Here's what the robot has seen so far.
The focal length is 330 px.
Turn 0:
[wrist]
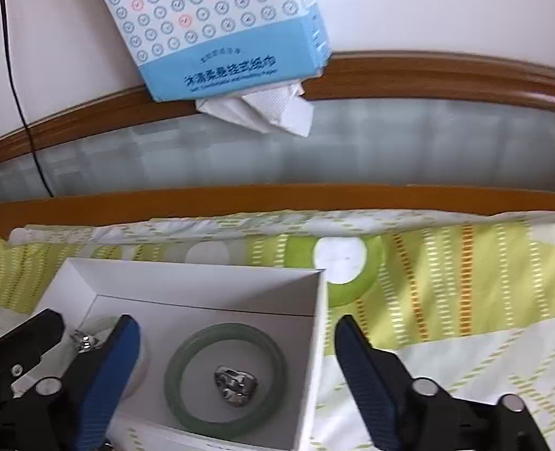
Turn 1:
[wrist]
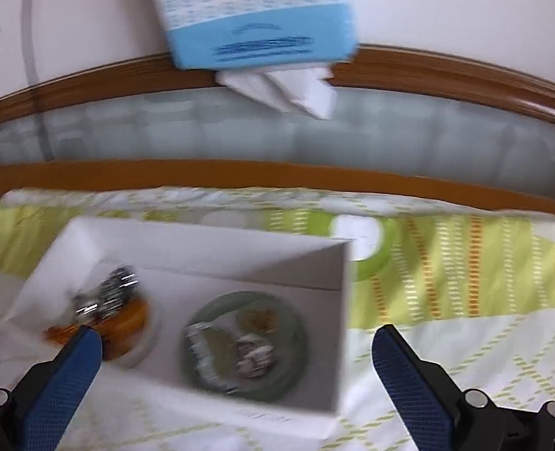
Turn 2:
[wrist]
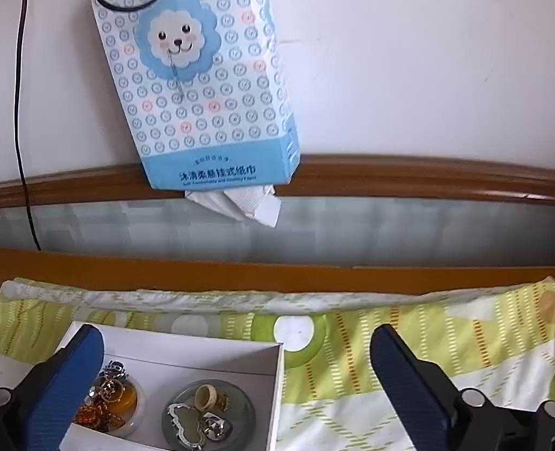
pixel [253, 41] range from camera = 24 centimetres.
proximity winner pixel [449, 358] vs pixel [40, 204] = Pixel [449, 358].
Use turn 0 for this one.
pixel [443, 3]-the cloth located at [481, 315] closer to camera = The cloth located at [481, 315].
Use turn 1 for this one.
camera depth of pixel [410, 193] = 28 centimetres.
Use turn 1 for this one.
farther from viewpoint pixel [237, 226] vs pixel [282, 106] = Pixel [282, 106].
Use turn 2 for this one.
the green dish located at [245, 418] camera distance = 21 centimetres.
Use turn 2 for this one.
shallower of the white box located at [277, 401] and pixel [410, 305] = The white box located at [277, 401].
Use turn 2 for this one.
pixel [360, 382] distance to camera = 24 centimetres.
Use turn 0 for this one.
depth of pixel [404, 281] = 19 centimetres.
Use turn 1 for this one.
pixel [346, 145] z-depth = 37 centimetres.
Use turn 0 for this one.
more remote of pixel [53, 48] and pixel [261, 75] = Pixel [53, 48].
